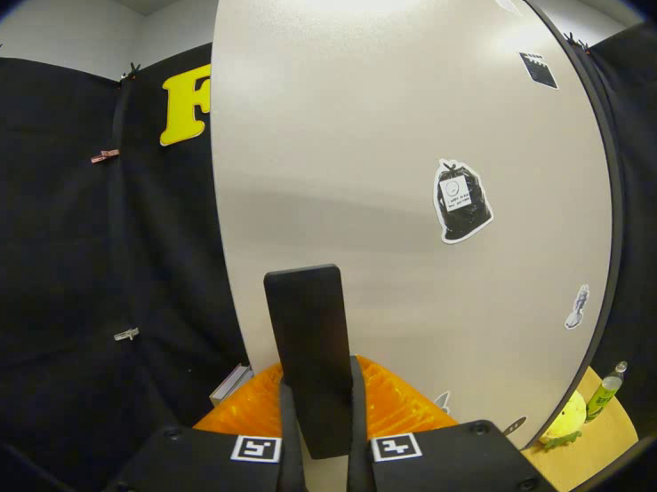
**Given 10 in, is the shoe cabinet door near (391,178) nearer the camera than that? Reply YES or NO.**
YES.

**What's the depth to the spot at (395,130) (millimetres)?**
Around 156 mm.

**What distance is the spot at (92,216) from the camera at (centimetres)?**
Around 68.0 cm.

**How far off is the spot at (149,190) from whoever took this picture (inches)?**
Around 29.5 in.

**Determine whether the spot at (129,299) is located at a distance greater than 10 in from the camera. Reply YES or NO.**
YES.

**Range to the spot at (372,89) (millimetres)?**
Around 150 mm.

